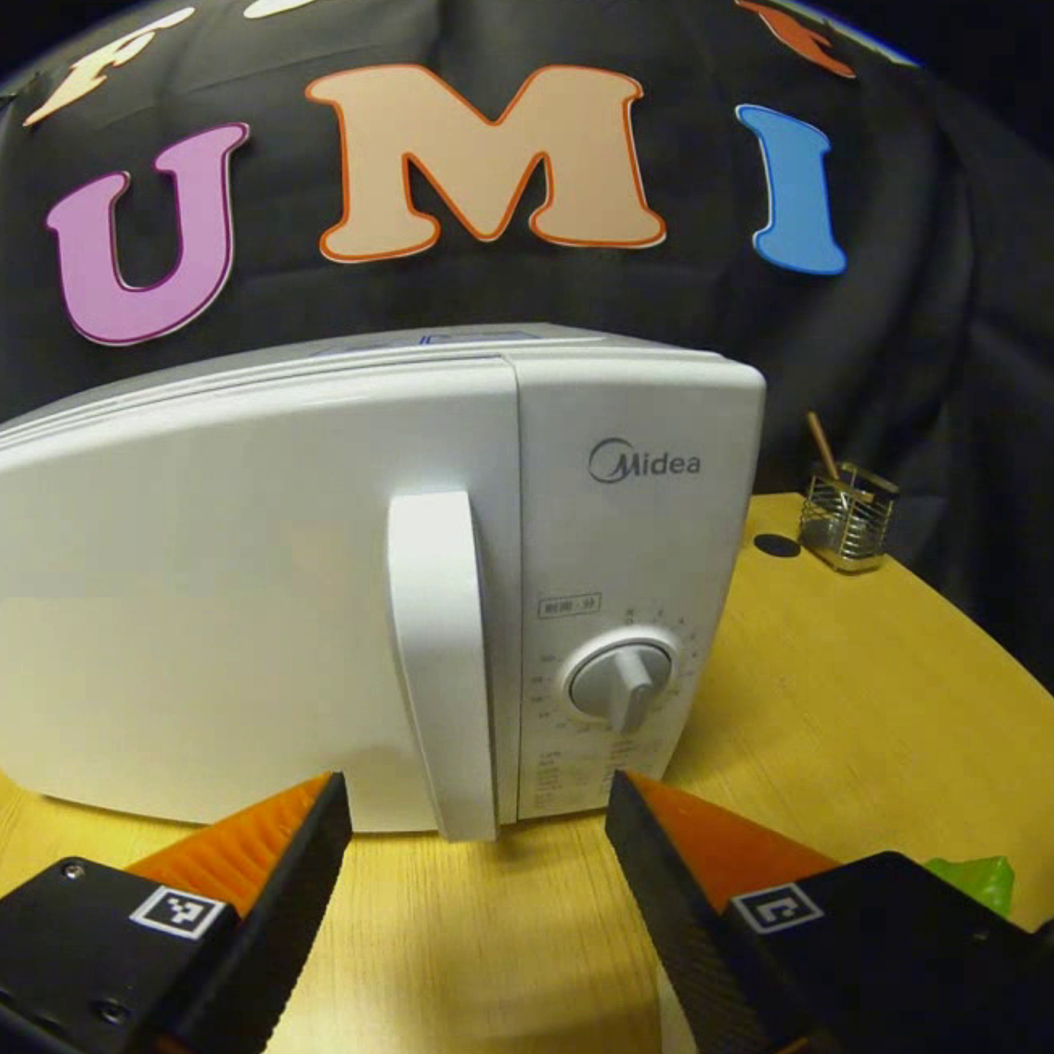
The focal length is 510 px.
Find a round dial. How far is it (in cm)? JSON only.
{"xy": [622, 680], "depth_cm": 15.6}
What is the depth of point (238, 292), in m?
0.451
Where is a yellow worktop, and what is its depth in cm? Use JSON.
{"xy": [861, 704], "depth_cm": 28.8}
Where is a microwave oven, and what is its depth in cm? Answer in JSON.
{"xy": [246, 575], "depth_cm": 14.1}
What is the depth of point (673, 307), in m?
0.470
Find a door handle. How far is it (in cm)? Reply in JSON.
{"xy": [439, 664], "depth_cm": 12.0}
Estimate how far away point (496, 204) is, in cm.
40.8
